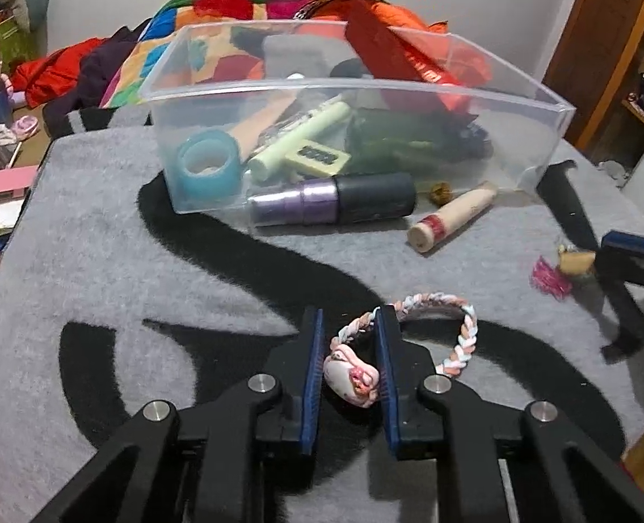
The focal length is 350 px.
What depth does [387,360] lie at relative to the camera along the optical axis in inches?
3.53

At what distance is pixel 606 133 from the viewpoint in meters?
1.06

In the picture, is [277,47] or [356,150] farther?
[277,47]

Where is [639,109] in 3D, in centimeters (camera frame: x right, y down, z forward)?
(131.5, -60.4, 88.4)

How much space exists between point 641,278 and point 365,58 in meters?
0.24

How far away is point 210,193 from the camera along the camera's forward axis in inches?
6.87

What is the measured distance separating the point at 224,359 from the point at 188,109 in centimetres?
10.6

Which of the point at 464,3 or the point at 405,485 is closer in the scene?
the point at 405,485

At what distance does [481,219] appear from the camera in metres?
0.20

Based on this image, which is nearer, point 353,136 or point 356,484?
point 356,484

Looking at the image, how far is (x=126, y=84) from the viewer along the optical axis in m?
0.50

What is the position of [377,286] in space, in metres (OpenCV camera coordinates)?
(0.026, 0.012, 0.160)

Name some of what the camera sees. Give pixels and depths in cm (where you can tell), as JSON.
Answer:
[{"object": "braided pink-and-white bracelet", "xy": [457, 323]}, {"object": "clear plastic bin", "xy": [521, 129]}, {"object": "purple-and-black cylinder", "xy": [335, 201], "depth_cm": 16.9}, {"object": "pale charm", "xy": [351, 378], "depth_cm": 11.2}, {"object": "pink tassel", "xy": [551, 279], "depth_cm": 17.0}, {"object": "red band", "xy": [433, 226]}]

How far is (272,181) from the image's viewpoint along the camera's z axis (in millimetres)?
178

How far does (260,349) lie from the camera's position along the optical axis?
5.24 inches

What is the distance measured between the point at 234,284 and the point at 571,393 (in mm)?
165

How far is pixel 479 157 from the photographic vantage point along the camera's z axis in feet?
0.64

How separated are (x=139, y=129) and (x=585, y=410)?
32.5 centimetres
